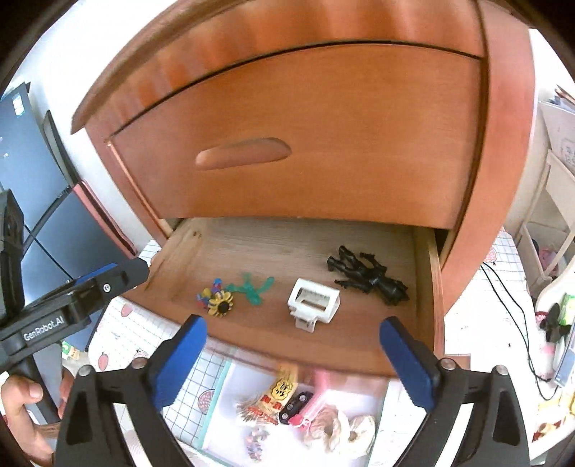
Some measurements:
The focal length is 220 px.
How far is the white clip @ [313, 302] away from the point at [206, 267], in m?
Answer: Around 0.179 meters.
What distance is the white clip @ [313, 302] from the camera at, in m?
Answer: Around 0.238 meters.
Not the pixel distance, the real one: how far is the point at [261, 54] from the point at [289, 424], in m?
Answer: Around 0.471 meters.
